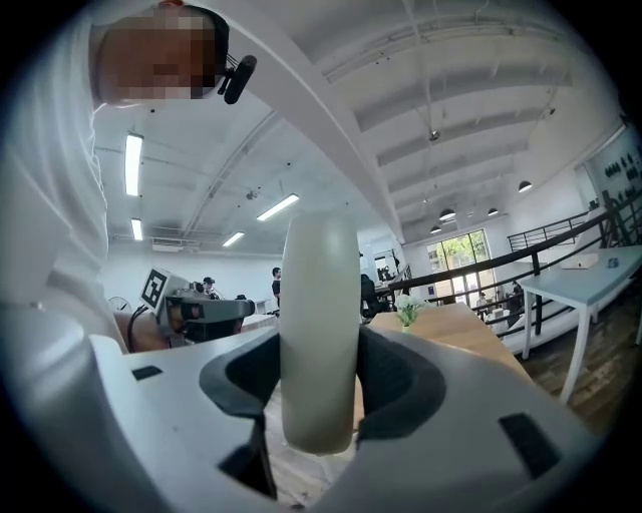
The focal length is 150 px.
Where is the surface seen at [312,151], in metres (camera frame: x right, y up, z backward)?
(-0.162, 2.105, -2.762)

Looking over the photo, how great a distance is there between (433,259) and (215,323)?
8.57 metres

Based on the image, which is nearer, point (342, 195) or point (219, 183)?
point (219, 183)

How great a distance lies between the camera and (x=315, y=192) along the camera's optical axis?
4.32 meters

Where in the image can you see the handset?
(319, 330)

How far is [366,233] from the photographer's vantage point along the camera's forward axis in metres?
6.38

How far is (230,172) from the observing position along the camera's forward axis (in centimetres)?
238.6

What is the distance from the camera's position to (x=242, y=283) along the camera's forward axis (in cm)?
584.7

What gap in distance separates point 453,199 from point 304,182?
6462 mm

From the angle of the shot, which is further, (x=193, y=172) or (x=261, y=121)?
(x=193, y=172)

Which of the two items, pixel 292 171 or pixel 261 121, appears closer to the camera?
pixel 261 121

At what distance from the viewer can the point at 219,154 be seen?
2011 millimetres

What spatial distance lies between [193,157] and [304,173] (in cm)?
237.3

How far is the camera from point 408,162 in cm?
339.8

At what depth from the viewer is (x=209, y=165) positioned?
214.2 centimetres

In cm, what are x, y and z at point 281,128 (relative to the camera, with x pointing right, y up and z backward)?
(-65.7, 212.1, -208.4)

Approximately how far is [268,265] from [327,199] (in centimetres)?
413.6

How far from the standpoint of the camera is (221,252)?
5108 millimetres
